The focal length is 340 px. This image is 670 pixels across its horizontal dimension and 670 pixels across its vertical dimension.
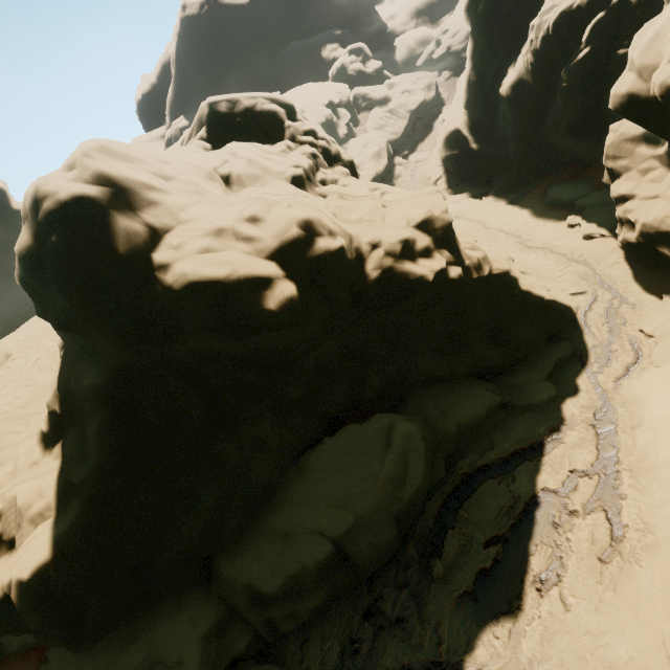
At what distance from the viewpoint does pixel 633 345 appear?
12.8 m

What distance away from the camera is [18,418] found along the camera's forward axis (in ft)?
32.9

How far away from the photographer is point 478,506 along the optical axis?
31.4ft

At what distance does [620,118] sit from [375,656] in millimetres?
25171

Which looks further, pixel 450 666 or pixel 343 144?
pixel 343 144

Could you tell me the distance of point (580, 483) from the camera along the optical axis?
9070 millimetres

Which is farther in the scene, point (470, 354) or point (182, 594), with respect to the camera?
point (470, 354)

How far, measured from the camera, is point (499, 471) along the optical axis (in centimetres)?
1005

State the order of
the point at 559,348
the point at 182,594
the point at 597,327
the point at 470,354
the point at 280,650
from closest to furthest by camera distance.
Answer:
the point at 280,650 < the point at 182,594 < the point at 470,354 < the point at 559,348 < the point at 597,327

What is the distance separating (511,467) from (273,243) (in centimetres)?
934

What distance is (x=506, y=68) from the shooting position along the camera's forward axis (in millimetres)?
24469

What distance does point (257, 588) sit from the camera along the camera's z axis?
838 cm

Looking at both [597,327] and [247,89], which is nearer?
[597,327]

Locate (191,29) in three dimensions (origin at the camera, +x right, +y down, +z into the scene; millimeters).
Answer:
(-26735, -56677, 62219)

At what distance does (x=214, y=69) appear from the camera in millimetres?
64312

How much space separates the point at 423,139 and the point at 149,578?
5232 cm

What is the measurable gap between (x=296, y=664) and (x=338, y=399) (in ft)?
23.3

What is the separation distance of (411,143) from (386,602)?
50460mm

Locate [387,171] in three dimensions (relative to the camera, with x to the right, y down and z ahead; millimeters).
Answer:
(6470, -20052, 41000)

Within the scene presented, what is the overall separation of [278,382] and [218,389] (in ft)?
5.75

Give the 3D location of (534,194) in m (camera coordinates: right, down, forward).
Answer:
(15.31, -10.81, 25.72)

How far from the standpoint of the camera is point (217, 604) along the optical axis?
9.11 metres

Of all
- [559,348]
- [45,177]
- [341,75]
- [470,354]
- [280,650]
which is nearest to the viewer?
[45,177]
